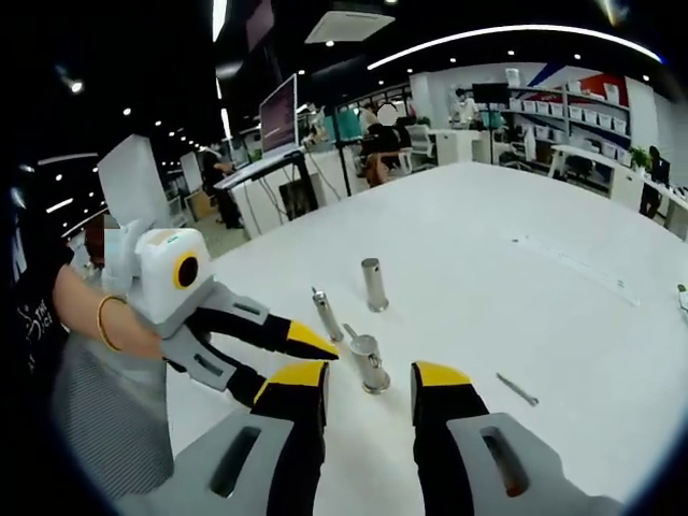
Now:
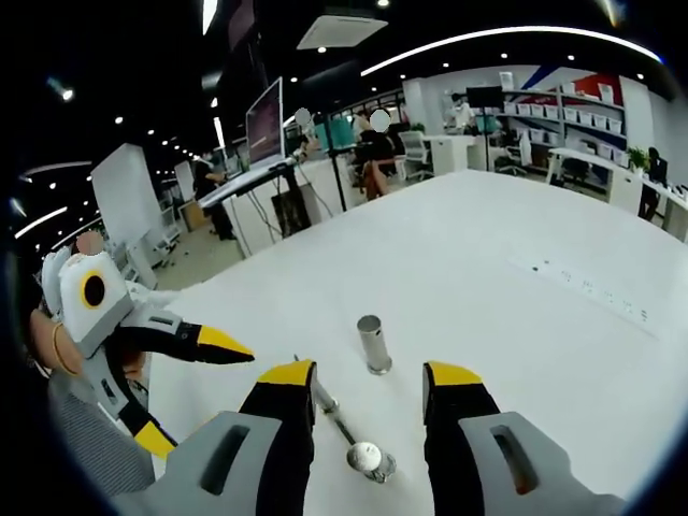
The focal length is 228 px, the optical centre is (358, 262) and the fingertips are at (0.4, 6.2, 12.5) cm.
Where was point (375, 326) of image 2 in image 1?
[374, 263]
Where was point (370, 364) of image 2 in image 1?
[370, 302]
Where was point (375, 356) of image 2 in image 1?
[374, 293]
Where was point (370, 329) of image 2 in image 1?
[370, 265]
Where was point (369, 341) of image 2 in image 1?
[369, 276]
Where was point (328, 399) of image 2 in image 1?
[336, 326]
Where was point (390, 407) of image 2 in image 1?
[386, 336]
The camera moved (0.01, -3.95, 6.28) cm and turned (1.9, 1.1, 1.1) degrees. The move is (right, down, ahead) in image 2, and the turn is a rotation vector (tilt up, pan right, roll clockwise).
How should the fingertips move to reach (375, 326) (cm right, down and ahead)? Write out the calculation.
Same point in image 1: (374, 263)
Lens distortion: small
Corrected for the turn = (374, 263) rotated by (-1.9, -1.1, -1.1) degrees = (370, 270)
Shift in y = 270 − 326 = -56 px
Pixels from centre = 270 − 262 = 8 px
Depth = (focal length × move down − pixels from centre × move ahead) ÷ shift = (228 × (-3.95) − 8 × 6.28) ÷ (-56) = (-900.6 − 50.24) ÷ (-56) = -950.84 ÷ (-56) = 17.0 cm
Right of the camera = (x − centre x) × depth ÷ focal length = (375 − 358) × 17.0 ÷ 228 = 1.3 cm
Down from the camera = (y − centre y) × depth ÷ focal length = (326 − 262) × 17.0 ÷ 228 = 4.8 cm
Offset = (right, down, depth) − fingertips = (1.3, 4.8, 17.0) − (0.4, 6.2, 12.5) = (0.9, -1.4, 4.5) cm
Between the fingers? no
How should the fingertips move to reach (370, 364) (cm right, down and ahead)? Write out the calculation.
Same point in image 1: (370, 302)
Lens distortion: too large to triangulate
Depth by eye ≈ 20.3 cm
Right of the camera ≈ 1.1 cm
Down from the camera ≈ 9.9 cm
Offset = (right, down, depth) − fingertips = (1.1, 9.9, 20.3) − (0.4, 6.2, 12.5) = (0.7, 3.7, 7.8) cm
Between the fingers? no
